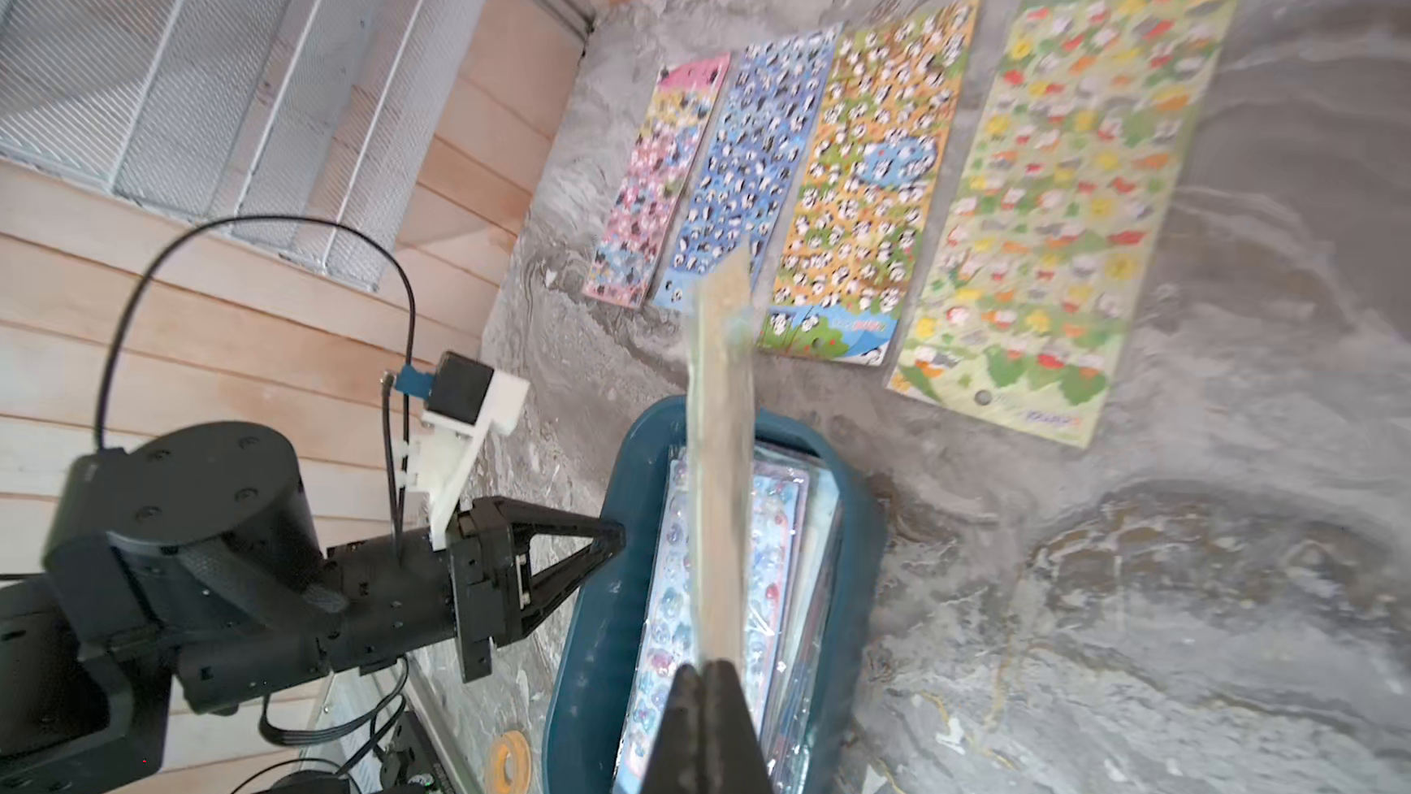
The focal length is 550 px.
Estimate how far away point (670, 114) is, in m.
0.516
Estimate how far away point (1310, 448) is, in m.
0.201
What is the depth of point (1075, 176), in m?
0.273
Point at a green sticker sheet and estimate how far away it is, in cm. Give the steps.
Pixel: (1019, 331)
Endpoints: (973, 148), (1164, 212)
Apparent span = √((1164 − 973)² + (212 − 148)²) = 201 px
Real span ≈ 9.9 cm
Depth = focal length × real span ÷ apparent span = 550 × 9.9 ÷ 201 = 27.1 cm
